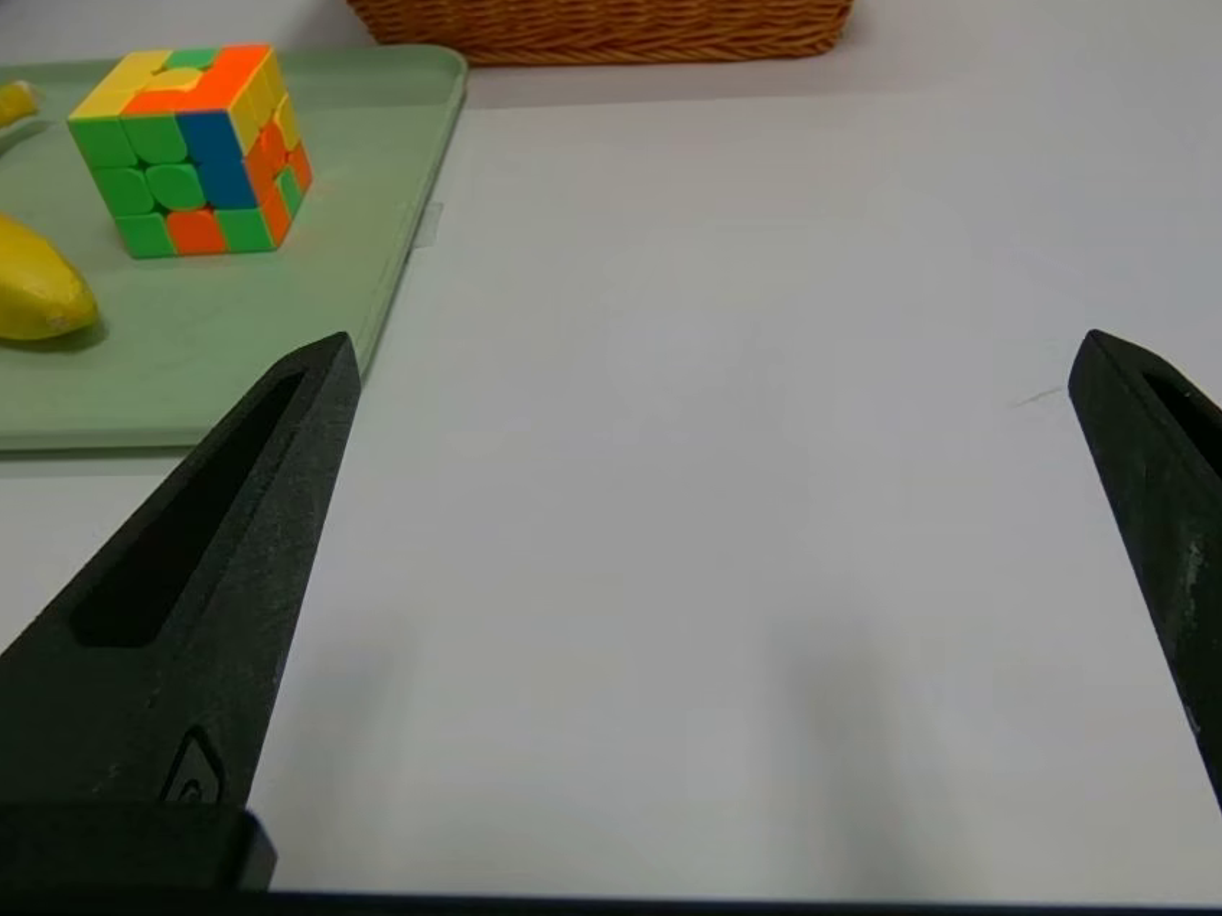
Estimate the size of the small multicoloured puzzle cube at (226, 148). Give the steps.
Actual size ≈ 7.5 cm
Edges: (85, 158), (304, 144)
Apparent size = √((304 − 85)² + (158 − 144)²) = 219 px
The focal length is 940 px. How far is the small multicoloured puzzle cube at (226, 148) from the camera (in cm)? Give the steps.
Distance from the camera = focal length × actual size ÷ apparent size = 940 × 7.5 ÷ 219 = 32.2 cm
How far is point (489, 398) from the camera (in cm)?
27.6
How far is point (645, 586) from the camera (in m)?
0.22
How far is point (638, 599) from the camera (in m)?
0.22
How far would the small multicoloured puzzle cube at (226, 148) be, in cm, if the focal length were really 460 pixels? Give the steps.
Distance from the camera = focal length × actual size ÷ apparent size = 460 × 7.5 ÷ 219 = 15.8 cm
